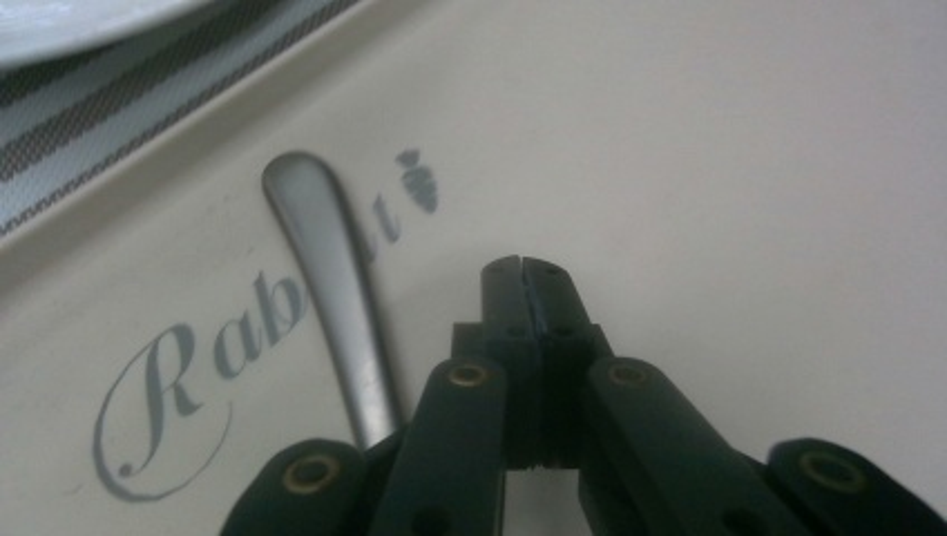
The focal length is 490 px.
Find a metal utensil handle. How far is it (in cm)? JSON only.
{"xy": [300, 184], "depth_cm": 12.6}
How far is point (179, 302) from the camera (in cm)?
11.5
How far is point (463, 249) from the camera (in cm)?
12.3
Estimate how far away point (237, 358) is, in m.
0.111
